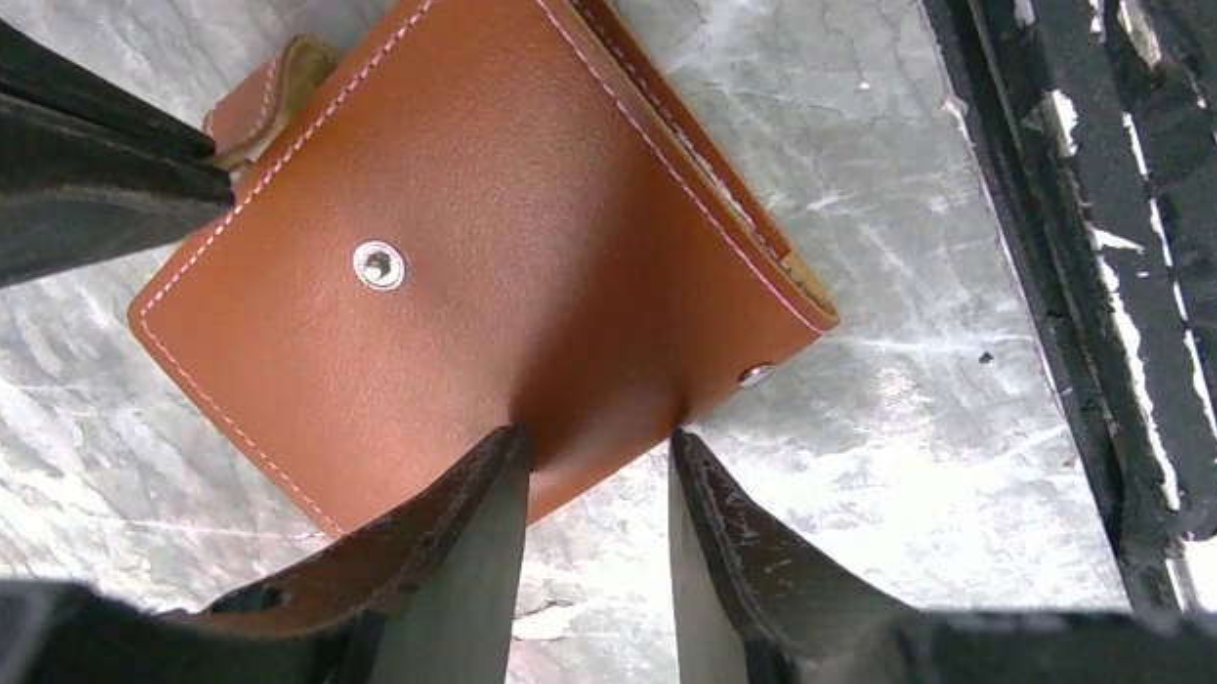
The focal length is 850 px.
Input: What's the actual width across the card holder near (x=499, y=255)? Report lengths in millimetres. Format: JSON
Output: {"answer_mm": 101}
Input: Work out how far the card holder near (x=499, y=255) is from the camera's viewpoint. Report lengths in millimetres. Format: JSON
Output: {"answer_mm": 132}
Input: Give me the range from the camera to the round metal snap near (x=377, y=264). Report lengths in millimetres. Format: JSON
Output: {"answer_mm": 136}
